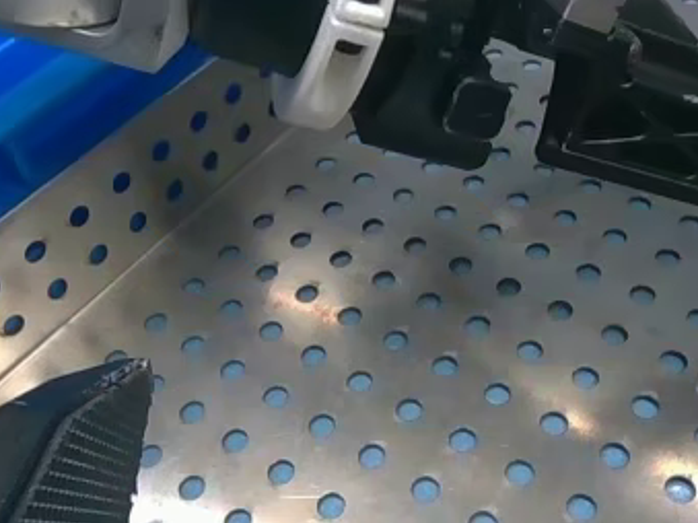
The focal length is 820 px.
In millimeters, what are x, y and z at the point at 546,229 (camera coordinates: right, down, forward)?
(58, -9, 244)

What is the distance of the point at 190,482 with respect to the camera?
0.657 feet

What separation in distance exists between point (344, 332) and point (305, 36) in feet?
0.301

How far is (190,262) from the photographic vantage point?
0.252 meters

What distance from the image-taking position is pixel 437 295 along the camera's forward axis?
0.232m

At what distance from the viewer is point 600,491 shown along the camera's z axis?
0.188 m

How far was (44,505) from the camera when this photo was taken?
2.69 inches

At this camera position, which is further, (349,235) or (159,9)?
(349,235)

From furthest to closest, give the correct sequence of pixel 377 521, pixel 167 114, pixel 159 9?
pixel 167 114, pixel 377 521, pixel 159 9

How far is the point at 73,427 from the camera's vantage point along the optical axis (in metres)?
0.075

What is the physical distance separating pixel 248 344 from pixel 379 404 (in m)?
0.042

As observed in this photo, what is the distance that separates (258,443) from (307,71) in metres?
0.095

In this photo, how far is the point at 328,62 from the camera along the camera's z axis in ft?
0.526

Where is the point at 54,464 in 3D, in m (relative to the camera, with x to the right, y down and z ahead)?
(-0.026, 0.018, 0.071)

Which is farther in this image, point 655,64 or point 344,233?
point 344,233

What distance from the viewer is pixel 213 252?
9.99 inches

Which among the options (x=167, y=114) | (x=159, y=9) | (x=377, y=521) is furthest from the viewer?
(x=167, y=114)

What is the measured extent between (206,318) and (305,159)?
0.071 m

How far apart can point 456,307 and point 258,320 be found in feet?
0.183

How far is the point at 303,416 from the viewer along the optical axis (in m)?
0.210

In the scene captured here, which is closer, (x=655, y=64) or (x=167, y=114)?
(x=655, y=64)

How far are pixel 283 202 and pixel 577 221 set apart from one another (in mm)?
91

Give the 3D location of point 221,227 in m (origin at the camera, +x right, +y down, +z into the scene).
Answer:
(-0.041, -0.011, 0.260)
